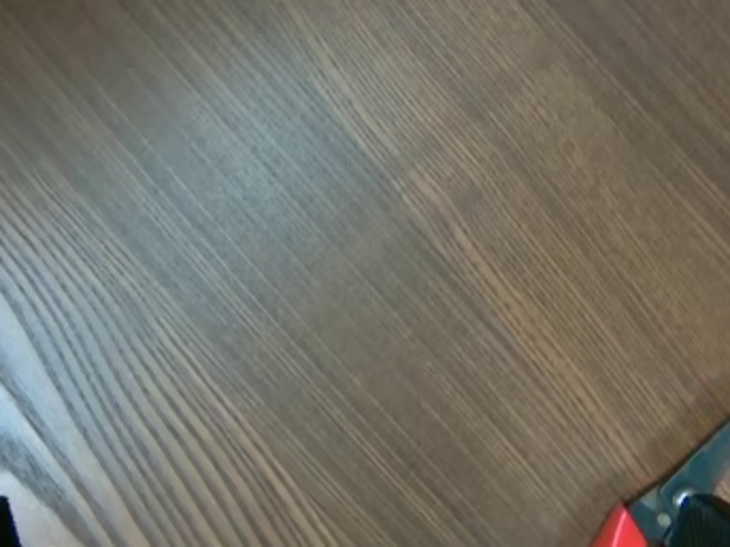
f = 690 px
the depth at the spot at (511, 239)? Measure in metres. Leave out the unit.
0.324
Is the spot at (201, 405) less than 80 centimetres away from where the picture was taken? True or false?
True
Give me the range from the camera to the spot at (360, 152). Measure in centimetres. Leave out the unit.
32.2
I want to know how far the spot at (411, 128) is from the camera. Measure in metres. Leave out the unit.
0.324
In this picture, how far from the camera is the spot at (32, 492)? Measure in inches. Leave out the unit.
12.1
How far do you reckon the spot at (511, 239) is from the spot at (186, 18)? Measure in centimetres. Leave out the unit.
18.3
